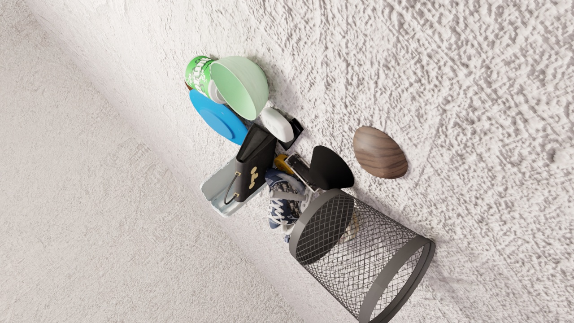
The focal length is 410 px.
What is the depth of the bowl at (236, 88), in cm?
90.3
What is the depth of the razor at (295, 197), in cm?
107.5
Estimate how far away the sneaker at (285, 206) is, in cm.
115.8
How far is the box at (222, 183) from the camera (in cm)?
127.5
